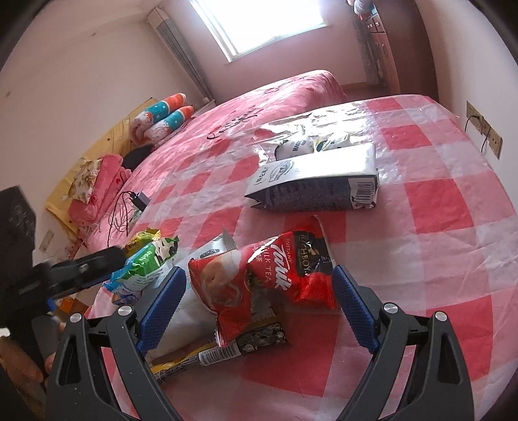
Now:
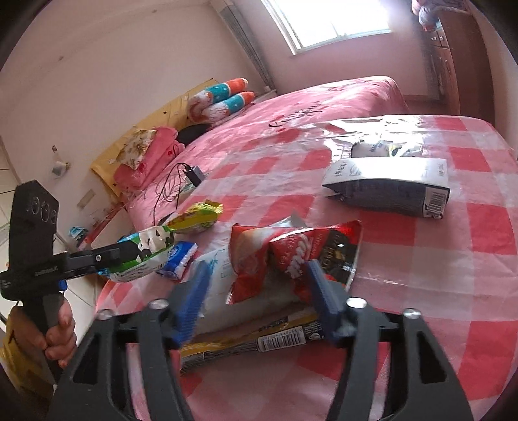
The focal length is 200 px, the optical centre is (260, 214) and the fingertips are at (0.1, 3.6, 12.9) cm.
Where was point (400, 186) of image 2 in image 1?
[321, 183]
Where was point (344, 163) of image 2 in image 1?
[266, 168]
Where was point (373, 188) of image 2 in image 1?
[293, 190]
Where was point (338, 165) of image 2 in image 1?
[260, 172]
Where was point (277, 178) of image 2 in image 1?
[209, 195]
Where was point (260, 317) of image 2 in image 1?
[203, 335]
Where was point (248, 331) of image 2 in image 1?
[193, 348]
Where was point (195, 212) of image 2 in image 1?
[136, 242]
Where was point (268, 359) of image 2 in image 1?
[216, 373]
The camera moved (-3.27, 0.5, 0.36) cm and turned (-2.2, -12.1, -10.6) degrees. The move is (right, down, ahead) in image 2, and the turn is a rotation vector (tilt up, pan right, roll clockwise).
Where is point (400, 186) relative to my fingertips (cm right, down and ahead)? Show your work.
Same point in image 1: (321, 183)
Lens distortion: too large to triangulate
Depth ≈ 13.6 cm
Right of the camera ≈ 11.7 cm
Down from the camera ≈ -2.3 cm
Offset = (right, down, depth) − fingertips = (11.7, -2.3, 13.6) − (0.1, 3.6, 12.9) = (11.6, -5.9, 0.7) cm
Is that point where the fingertips would close? no
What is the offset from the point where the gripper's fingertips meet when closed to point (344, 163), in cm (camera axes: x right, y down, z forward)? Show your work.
Same point in image 1: (266, 168)
Lens distortion: too large to triangulate
Depth ≈ 20.5 cm
Right of the camera ≈ 9.4 cm
Down from the camera ≈ -5.7 cm
Offset = (right, down, depth) − fingertips = (9.4, -5.7, 20.5) − (0.1, 3.6, 12.9) = (9.3, -9.3, 7.6) cm
Is that point where the fingertips would close? no
